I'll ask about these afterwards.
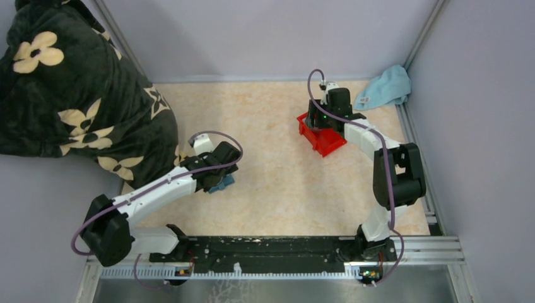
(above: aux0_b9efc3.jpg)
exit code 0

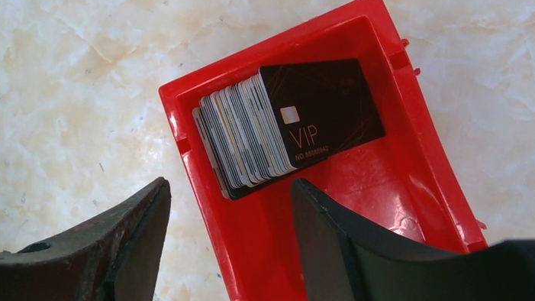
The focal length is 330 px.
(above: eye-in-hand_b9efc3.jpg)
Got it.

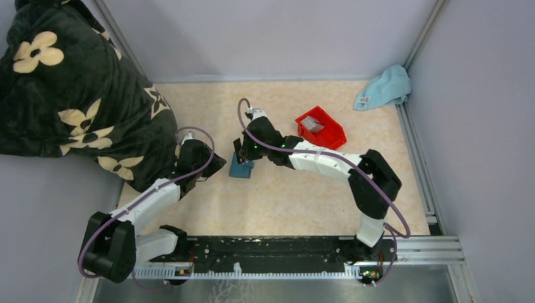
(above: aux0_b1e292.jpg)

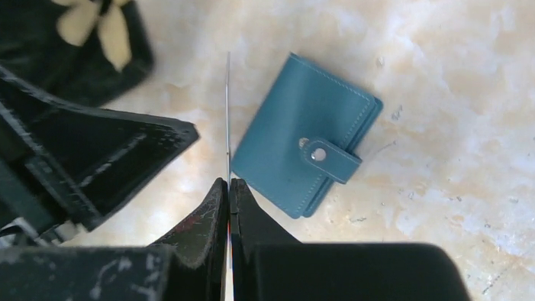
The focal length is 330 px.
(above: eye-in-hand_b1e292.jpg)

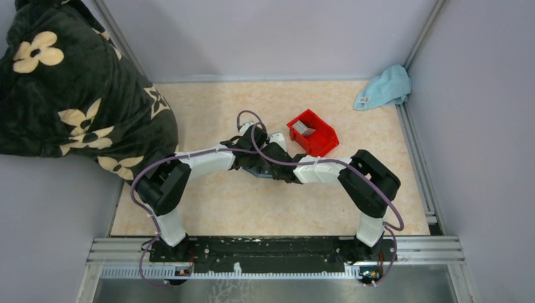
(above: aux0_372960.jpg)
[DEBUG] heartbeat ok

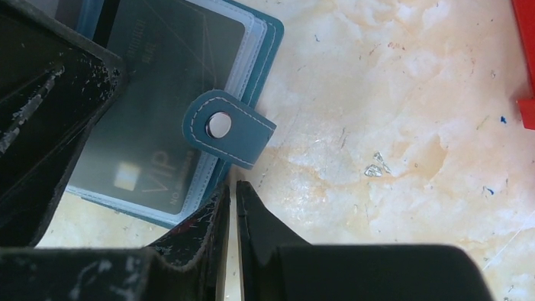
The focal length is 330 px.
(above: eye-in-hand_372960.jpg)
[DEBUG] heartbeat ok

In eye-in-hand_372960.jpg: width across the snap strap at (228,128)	0.9 inches
